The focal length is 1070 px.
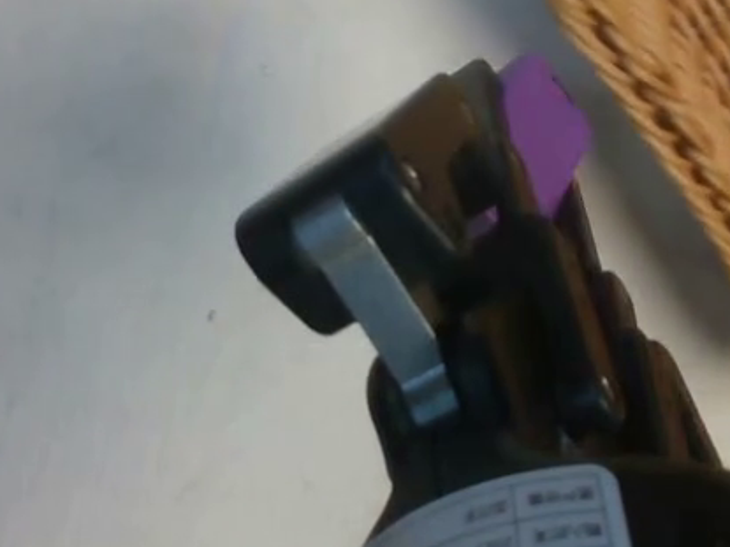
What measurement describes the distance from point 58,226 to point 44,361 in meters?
0.056

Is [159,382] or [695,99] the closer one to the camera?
[695,99]

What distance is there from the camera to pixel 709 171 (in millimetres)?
344

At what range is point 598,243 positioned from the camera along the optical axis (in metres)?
0.423

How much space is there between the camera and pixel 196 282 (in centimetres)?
38.8

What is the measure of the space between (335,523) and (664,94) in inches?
9.28

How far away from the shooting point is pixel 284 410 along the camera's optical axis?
0.427 meters

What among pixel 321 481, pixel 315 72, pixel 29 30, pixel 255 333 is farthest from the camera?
pixel 321 481

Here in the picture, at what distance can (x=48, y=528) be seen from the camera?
0.427 meters

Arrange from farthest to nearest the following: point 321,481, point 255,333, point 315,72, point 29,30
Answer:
point 321,481
point 255,333
point 315,72
point 29,30

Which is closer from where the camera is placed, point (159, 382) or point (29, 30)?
point (29, 30)

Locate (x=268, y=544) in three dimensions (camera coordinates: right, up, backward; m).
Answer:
(-0.042, -0.118, -0.459)

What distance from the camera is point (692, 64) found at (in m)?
0.372

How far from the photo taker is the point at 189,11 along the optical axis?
341 millimetres

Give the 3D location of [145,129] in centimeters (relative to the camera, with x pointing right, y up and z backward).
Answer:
(-7.3, 4.8, -35.6)

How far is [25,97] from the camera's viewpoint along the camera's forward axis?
342 mm

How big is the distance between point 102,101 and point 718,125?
20.5 cm

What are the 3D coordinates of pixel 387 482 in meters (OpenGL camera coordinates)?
(0.010, -0.091, -0.459)

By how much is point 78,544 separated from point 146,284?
0.411ft

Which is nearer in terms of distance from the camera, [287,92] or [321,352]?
[287,92]

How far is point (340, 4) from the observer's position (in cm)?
35.2

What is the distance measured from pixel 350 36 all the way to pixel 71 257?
4.83 inches

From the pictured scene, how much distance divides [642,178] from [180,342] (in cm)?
18.6
